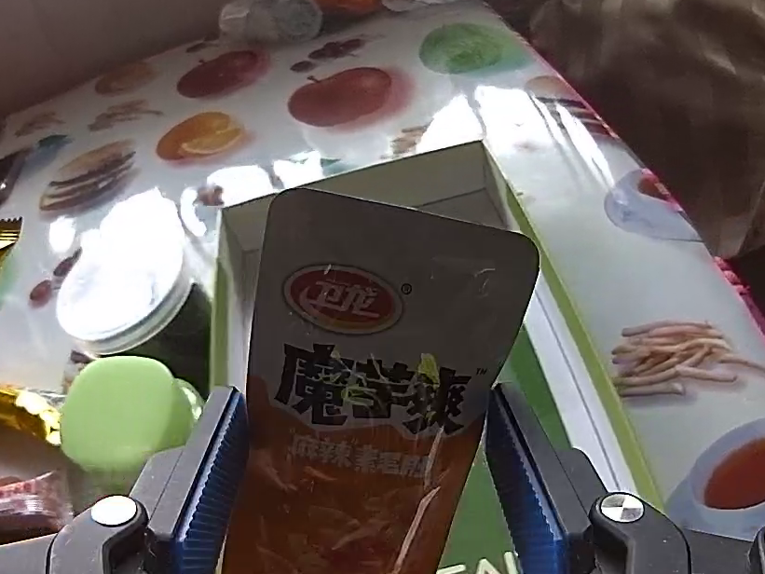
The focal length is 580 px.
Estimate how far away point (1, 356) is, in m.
0.32
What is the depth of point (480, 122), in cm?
36.3
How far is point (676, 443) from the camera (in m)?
0.19
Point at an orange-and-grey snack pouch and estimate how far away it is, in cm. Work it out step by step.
Location: (387, 315)
Edges: (247, 408), (474, 455)
Size in the image = sqrt((474 - 247)^2 + (455 - 408)^2) = 232 px
Real size ≈ 4.8 cm
Depth = focal length * real size / size in the image = 580 * 4.8 / 232 = 12.0 cm
